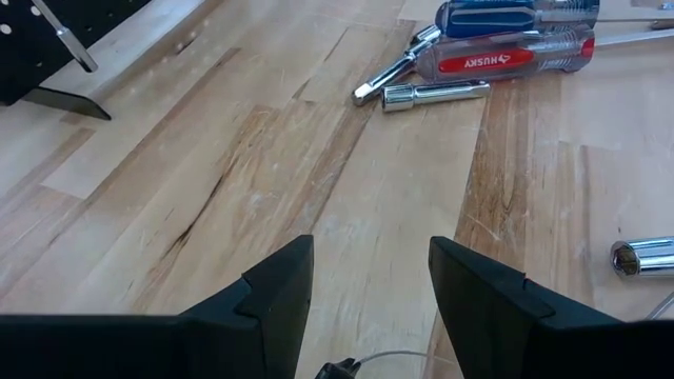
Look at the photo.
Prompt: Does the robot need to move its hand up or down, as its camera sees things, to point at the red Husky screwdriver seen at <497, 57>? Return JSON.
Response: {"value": "up"}

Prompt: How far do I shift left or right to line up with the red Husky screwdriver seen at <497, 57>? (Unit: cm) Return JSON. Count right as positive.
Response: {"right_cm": 8.9}

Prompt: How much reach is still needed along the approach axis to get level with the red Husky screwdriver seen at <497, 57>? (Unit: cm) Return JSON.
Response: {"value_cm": 13.6}

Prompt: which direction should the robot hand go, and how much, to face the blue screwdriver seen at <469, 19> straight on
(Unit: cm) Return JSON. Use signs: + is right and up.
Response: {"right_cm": 7.9, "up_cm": 8.9}

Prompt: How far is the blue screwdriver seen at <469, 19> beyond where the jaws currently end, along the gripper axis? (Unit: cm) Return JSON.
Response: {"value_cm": 16.8}

